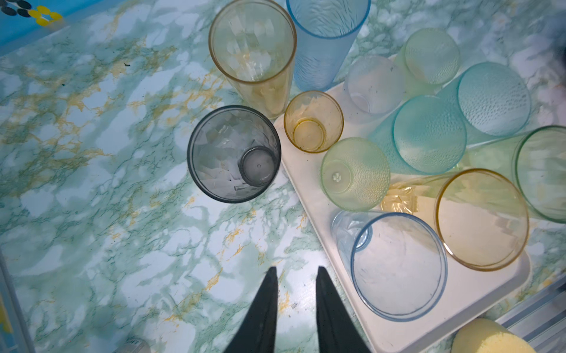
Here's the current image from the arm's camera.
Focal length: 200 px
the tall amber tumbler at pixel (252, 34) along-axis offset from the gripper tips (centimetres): 19.0
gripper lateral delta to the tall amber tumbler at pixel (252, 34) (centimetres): 4.4 to the left
